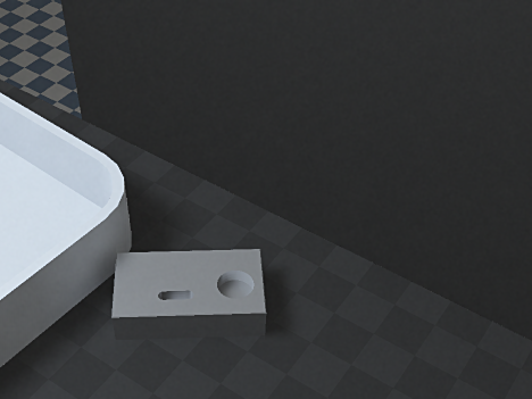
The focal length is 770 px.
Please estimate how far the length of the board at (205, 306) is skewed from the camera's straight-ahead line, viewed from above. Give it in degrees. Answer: 84 degrees
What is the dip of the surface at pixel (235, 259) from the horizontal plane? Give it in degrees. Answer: 0 degrees
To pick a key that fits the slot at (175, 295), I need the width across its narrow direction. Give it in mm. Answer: 6 mm
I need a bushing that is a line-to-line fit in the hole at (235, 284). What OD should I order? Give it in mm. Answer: 19 mm
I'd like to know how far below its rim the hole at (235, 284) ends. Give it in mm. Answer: 8 mm
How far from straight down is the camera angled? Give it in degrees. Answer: 46 degrees
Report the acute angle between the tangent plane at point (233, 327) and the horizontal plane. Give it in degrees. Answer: 90 degrees
